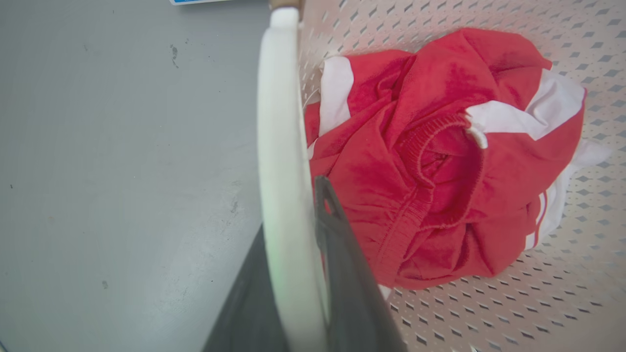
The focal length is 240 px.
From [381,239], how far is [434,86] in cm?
12.7

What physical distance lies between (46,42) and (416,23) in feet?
1.145

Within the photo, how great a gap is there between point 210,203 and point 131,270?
102mm

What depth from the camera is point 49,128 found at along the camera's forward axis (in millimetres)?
229

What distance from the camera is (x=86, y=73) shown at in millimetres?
234

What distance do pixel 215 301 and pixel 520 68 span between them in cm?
35.5

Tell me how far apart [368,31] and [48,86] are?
0.310 meters

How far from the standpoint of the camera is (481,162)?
17.7 centimetres

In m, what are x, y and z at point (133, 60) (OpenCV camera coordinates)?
(-0.182, -0.109, 0.242)

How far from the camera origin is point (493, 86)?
0.628 feet

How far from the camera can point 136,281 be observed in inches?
9.15

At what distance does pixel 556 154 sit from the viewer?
19.5 centimetres

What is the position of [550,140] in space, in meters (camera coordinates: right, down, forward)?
(0.200, -0.022, 0.195)

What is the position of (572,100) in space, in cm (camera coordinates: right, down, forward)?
(21.6, -5.5, 19.0)

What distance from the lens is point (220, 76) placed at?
0.796 ft

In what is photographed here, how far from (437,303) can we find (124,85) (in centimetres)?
35.8

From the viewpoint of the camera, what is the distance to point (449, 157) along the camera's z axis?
20.0 cm

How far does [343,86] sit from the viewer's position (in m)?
0.206
